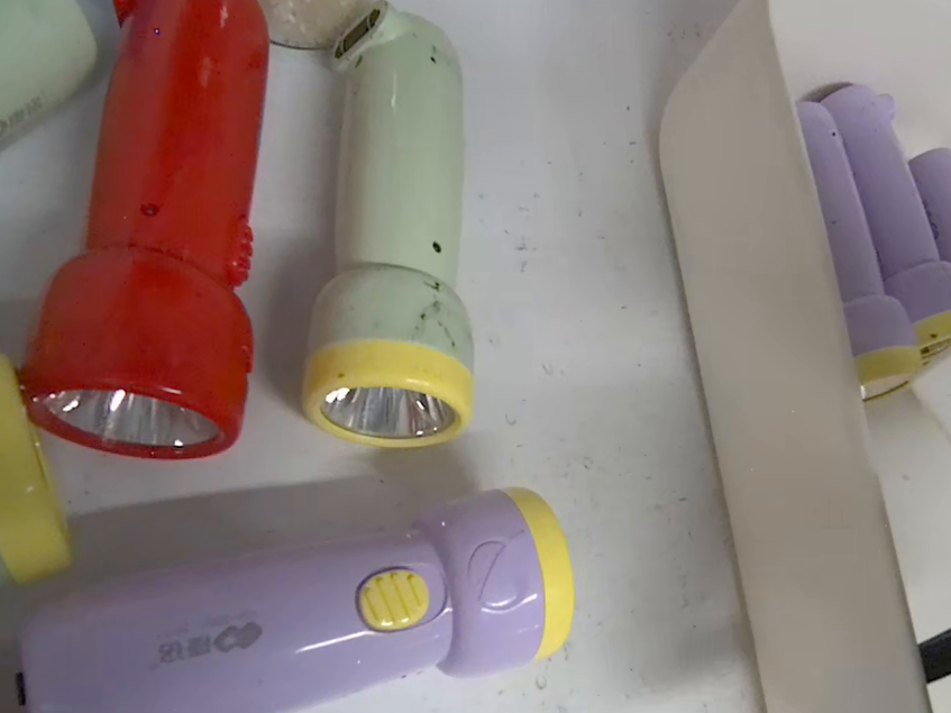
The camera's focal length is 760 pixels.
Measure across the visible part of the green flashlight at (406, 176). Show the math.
Physical size ≈ 12.0 cm
Opposite edges: (383, 446), (420, 19)
Size in pixels = √((420 − 383)² + (446 − 19)²) = 429 px
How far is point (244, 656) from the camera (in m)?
0.16
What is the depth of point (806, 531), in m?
0.24
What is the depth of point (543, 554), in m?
0.20
